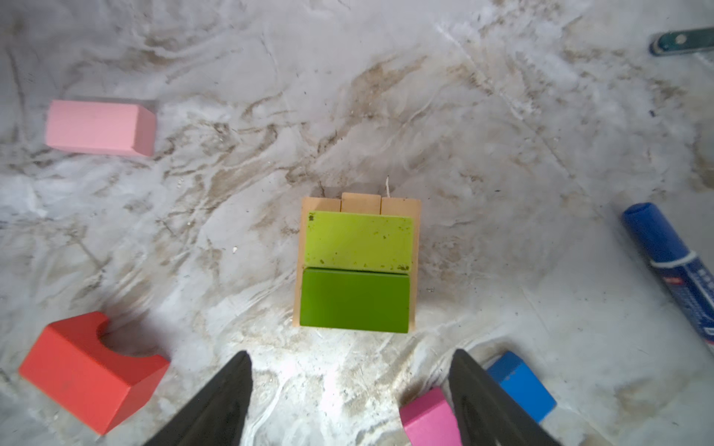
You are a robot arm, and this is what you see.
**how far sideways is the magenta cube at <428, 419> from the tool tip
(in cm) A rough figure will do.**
Right 5 cm.

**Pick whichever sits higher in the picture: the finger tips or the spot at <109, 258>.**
The spot at <109, 258>.

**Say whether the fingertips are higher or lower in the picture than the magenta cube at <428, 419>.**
Higher.

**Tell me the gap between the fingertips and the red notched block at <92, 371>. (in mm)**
About 151 mm.

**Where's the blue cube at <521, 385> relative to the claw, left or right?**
Right.

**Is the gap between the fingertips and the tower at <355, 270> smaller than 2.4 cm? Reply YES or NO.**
NO.

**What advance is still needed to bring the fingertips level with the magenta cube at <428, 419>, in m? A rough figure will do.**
About 0.02 m.

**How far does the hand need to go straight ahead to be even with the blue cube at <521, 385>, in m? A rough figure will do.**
About 0.03 m.

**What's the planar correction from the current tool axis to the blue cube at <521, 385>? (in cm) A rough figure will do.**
Right 10 cm / down 6 cm.

